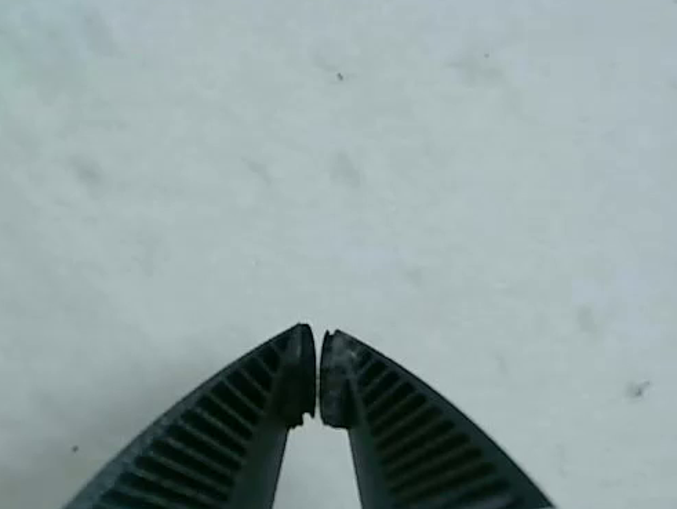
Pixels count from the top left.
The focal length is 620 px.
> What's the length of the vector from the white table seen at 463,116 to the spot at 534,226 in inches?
approximately 1.5 in
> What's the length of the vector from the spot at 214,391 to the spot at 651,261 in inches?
approximately 5.3 in
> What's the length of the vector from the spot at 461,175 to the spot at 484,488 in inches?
approximately 4.2 in
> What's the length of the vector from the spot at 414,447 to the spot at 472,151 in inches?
approximately 4.1 in
